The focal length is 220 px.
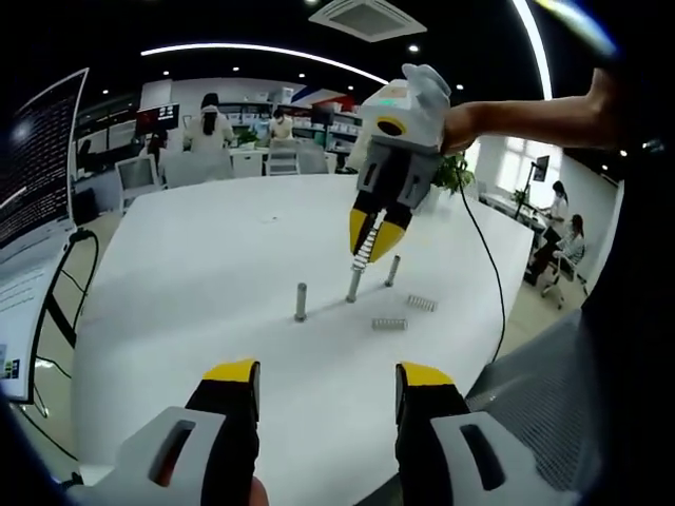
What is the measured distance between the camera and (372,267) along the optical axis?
1.467ft

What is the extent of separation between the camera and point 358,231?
233 millimetres

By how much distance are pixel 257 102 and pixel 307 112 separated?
4.246 ft

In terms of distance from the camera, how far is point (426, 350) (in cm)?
27.6

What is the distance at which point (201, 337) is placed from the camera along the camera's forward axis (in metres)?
0.244

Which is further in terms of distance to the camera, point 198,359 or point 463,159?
point 463,159

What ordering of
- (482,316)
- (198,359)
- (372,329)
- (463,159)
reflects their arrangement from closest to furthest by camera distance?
(198,359)
(372,329)
(482,316)
(463,159)

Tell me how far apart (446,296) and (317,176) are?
3.580 feet

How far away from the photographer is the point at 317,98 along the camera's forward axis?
4810 millimetres

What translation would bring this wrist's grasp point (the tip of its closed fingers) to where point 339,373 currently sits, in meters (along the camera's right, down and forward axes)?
(0.005, 0.068, 0.121)

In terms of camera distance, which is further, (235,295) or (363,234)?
(235,295)

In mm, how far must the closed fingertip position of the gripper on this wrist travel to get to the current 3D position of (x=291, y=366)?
145

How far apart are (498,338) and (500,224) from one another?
1.158 metres

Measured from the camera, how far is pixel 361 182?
0.756 feet

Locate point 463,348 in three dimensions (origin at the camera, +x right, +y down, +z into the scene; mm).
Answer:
(201, 129, 280)

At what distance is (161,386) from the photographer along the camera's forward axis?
0.169 meters

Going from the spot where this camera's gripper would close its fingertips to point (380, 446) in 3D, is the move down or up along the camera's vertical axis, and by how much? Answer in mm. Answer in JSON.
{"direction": "down", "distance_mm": 121}

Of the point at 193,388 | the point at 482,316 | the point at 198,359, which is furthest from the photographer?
the point at 482,316

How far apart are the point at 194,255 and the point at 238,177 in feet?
8.941

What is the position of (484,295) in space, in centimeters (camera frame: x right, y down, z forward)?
(33.8, 7.0, 40.7)

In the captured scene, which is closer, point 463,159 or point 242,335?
point 242,335

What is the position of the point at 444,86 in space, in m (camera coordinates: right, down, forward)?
(0.096, -0.150, 0.126)

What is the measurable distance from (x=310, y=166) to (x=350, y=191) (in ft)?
6.141

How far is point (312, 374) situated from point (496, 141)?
618.1cm

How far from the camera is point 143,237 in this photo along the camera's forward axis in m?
0.430

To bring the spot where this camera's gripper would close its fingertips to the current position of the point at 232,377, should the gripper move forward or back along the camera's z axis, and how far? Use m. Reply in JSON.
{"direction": "back", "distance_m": 0.035}

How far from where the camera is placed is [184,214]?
22.56 inches
